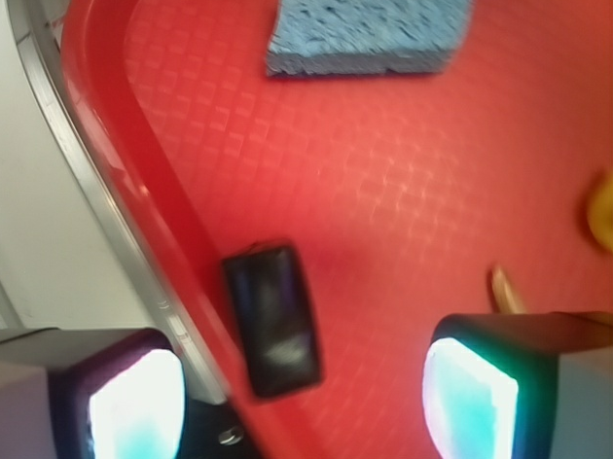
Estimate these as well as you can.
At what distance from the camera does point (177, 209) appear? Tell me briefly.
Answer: Roughly 4.7 in from the viewpoint.
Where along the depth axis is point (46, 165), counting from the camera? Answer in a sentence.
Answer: It's roughly 5.8 in from the lens.
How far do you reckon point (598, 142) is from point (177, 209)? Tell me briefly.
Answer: Approximately 7.1 in.
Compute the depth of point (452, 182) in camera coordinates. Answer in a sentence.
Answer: I'd estimate 5.1 in.
